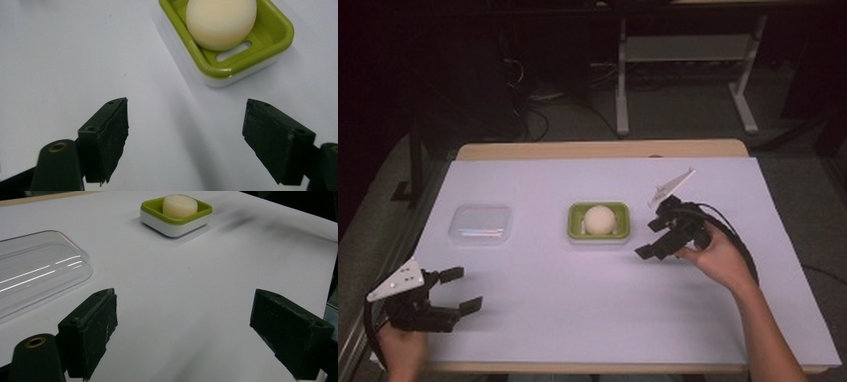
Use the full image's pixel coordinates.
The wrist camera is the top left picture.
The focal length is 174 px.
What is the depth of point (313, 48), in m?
0.18
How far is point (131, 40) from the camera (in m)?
0.21
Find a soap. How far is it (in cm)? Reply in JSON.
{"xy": [221, 21], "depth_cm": 15.4}
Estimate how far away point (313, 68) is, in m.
0.17
